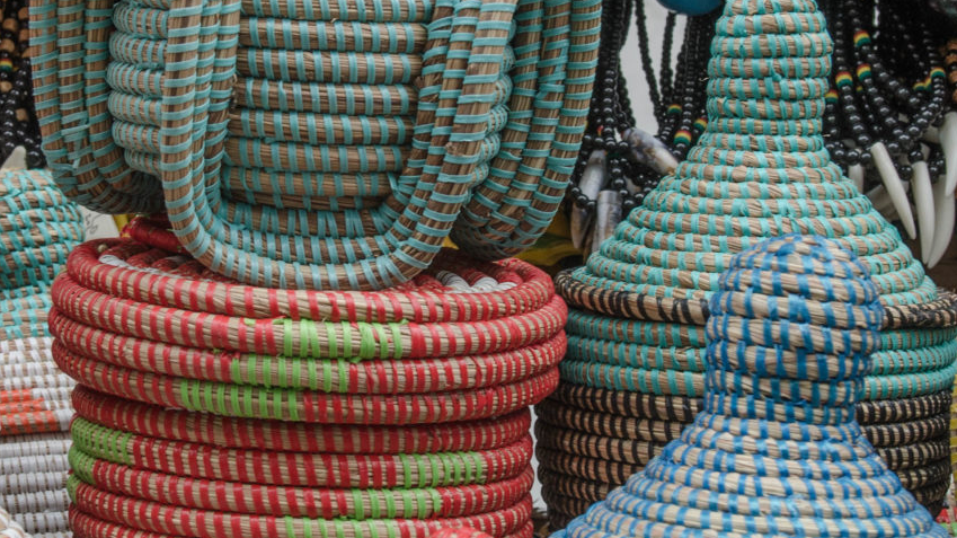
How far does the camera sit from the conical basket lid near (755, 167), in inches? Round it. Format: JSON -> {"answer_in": 57}
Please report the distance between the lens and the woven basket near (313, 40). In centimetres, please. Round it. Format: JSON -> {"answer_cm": 130}
